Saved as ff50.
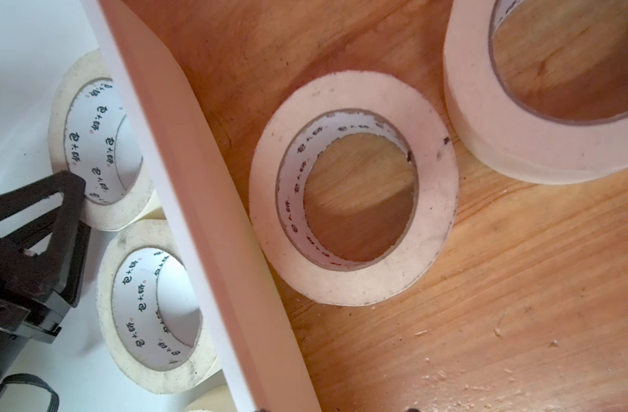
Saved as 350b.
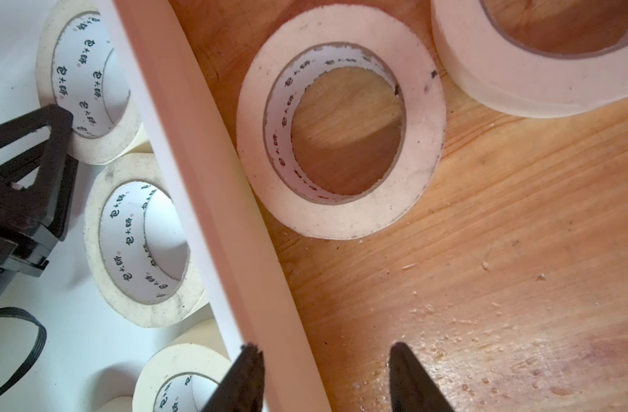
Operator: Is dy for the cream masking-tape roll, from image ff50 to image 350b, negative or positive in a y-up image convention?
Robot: positive
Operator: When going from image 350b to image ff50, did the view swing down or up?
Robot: up
